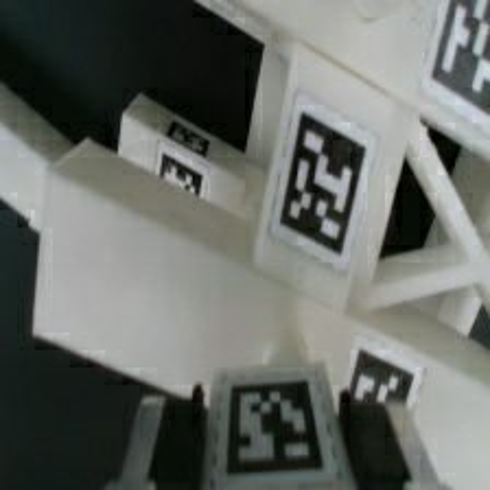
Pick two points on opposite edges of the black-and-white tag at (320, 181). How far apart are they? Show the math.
Actual size ≈ 2.4 cm
Opposite edges: (281, 173), (363, 191)
Size in the image = √((363 - 281)² + (191 - 173)²) = 84 px
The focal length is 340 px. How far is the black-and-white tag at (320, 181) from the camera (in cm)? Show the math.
Depth = focal length · actual size / size in the image = 340 · 2.4 / 84 = 9.7 cm
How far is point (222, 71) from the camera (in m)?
0.188
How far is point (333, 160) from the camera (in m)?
0.101
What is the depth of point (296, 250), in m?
0.105
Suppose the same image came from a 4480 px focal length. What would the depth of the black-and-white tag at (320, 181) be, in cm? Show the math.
Depth = focal length · actual size / size in the image = 4480 · 2.4 / 84 = 128.0 cm
